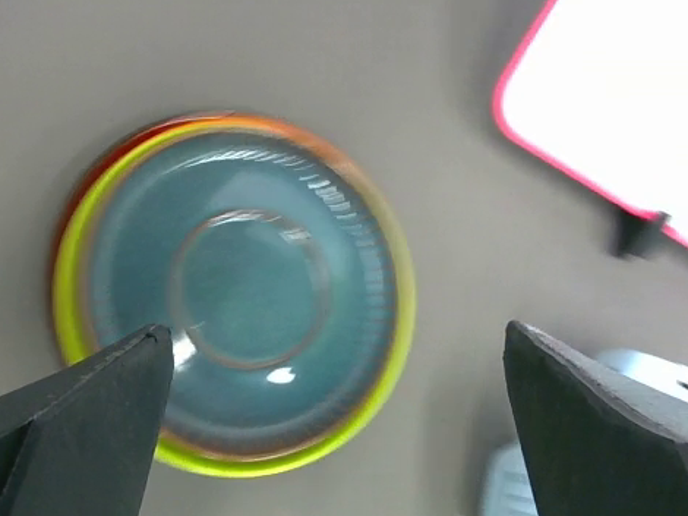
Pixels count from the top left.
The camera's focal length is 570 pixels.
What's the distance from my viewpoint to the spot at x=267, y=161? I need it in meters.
About 0.26 m

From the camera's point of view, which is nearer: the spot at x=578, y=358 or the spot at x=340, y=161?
The spot at x=578, y=358

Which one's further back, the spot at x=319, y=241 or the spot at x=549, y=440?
The spot at x=319, y=241

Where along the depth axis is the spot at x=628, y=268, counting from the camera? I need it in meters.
About 0.38 m

